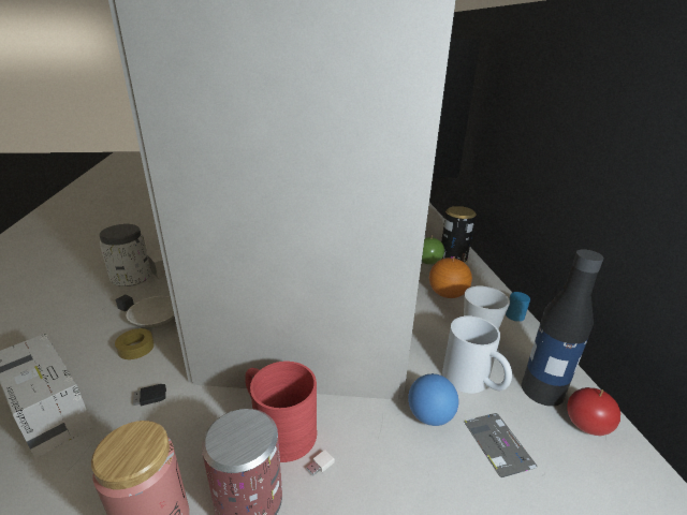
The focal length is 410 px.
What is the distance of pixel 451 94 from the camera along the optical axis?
3.785 feet

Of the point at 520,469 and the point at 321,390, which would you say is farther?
the point at 321,390

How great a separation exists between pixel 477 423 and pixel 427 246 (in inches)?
17.29

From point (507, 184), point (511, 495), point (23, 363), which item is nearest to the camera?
point (511, 495)

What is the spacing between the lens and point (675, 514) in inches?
18.09

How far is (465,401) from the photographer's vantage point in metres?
0.595

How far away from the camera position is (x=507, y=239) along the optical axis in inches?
42.08

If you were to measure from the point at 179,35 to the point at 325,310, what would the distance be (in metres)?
0.339

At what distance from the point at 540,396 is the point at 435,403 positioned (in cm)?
18.0

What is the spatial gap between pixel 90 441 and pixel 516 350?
2.115ft

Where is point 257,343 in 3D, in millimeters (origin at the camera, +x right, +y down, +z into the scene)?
(-119, 119, 565)

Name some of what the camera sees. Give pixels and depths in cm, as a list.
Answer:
- ball (433, 399): 52.3 cm
- jar (125, 254): 80.4 cm
- cylinder (517, 306): 75.4 cm
- can (457, 232): 91.6 cm

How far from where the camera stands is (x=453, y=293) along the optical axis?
0.797m

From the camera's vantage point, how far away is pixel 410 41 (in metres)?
0.379

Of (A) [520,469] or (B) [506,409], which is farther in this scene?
(B) [506,409]

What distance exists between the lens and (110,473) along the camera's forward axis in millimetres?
354

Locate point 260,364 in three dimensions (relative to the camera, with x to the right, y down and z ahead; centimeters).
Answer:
(-11.8, 15.1, 58.2)

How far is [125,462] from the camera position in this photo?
0.363 metres
